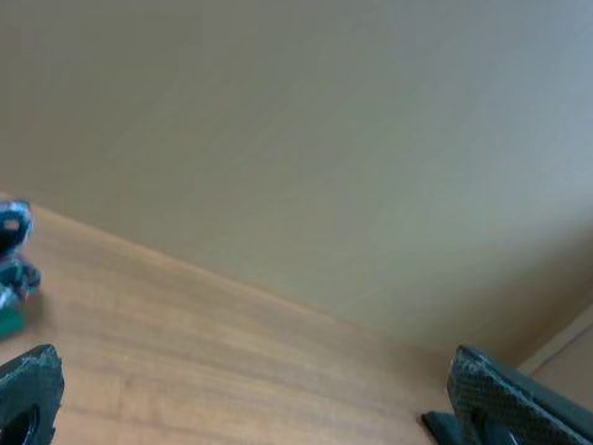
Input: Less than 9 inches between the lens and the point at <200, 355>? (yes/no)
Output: no
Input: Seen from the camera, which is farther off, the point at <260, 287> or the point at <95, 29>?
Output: the point at <260, 287>
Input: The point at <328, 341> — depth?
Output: roughly 28.2 inches
